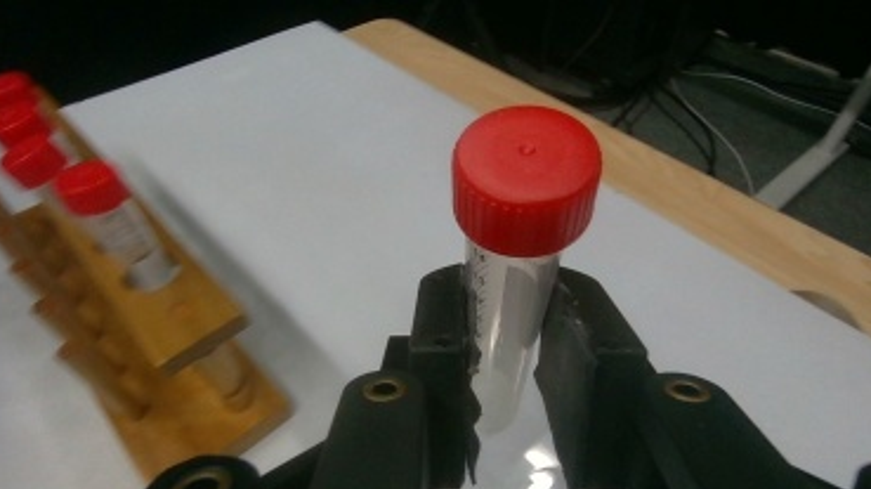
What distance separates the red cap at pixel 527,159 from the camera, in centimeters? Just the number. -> 5.6
